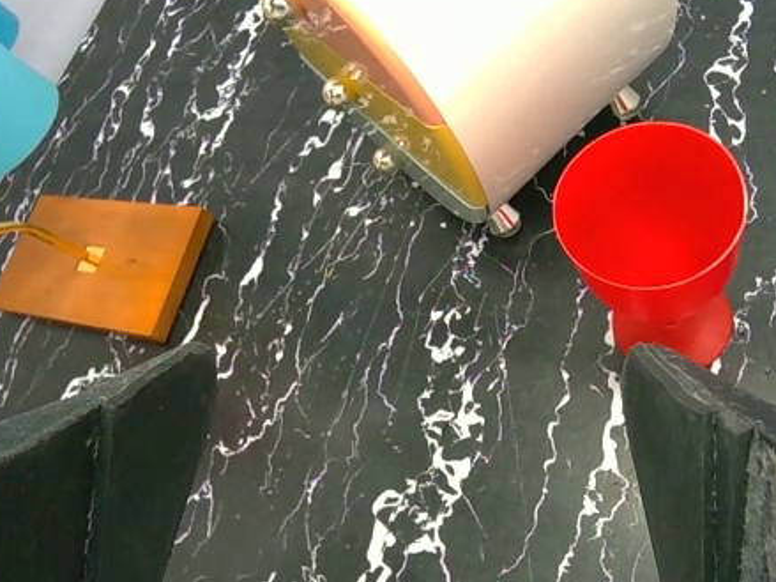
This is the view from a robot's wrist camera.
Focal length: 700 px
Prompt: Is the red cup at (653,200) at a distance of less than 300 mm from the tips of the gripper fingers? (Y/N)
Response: Y

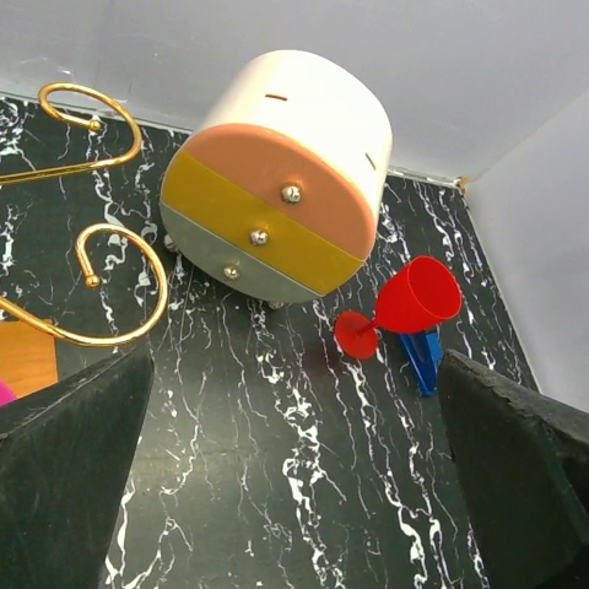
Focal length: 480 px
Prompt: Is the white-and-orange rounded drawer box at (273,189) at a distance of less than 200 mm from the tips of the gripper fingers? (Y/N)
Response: N

